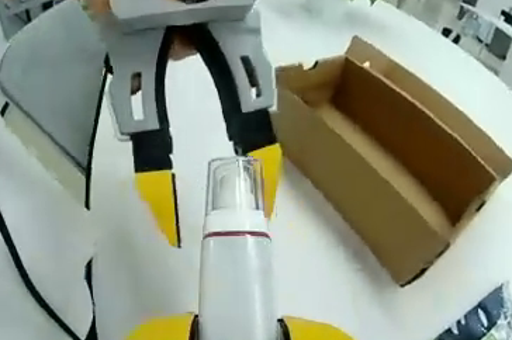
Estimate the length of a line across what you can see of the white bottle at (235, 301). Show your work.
Actual size: about 2.6 cm
Endpoints: (198, 302), (273, 301)
Size in pixels = sqrt((273 - 198)^2 + (302 - 301)^2) = 75 px
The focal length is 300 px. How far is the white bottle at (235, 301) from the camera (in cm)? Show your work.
Distance = focal length * actual size / size in pixels = 300 * 2.6 / 75 = 10.4 cm
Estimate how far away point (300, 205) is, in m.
0.333
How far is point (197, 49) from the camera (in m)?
0.167
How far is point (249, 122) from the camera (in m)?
0.166
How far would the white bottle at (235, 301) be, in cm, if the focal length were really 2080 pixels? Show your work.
Distance = focal length * actual size / size in pixels = 2080 * 2.6 / 75 = 72.1 cm
